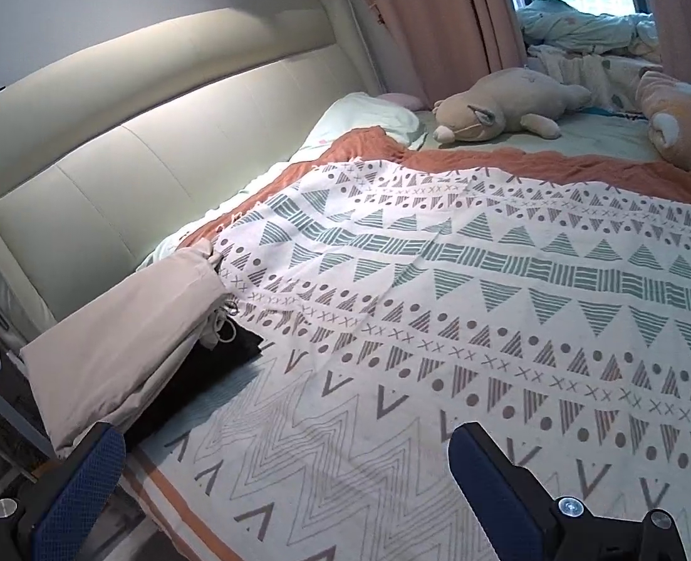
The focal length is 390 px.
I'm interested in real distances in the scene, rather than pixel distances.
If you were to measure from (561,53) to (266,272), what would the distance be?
1.429m

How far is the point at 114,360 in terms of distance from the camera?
514 mm

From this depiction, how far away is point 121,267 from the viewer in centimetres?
105.8

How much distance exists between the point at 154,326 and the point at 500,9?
1.481 metres

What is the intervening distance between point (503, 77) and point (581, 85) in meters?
0.399

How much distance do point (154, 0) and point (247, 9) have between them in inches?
14.49

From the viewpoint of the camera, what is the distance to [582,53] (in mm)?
1212

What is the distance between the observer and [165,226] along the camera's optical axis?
1157mm

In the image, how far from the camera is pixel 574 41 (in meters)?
1.209

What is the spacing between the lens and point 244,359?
0.631 metres

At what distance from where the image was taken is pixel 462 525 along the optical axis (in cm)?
35.7

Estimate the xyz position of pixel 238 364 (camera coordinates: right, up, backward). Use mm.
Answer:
(-170, -134, -625)

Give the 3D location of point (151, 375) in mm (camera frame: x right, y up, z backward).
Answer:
(-261, -127, -494)

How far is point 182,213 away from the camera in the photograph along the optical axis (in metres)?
1.198

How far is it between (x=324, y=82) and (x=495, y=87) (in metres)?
0.638

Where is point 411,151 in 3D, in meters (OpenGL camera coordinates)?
(0.198, 0.373, -1.124)

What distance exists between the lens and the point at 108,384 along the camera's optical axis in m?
0.474
